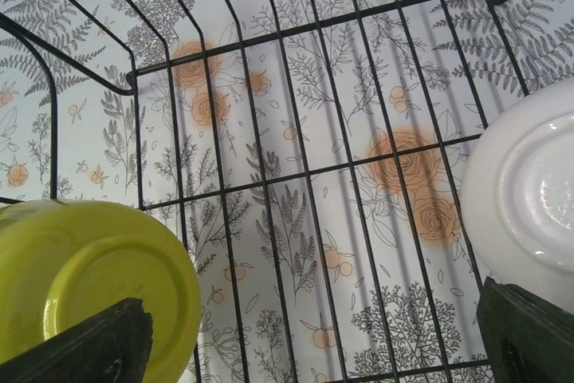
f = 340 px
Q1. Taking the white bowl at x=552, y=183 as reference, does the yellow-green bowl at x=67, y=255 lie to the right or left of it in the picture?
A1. left

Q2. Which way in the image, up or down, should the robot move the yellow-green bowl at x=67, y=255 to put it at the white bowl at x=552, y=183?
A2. up

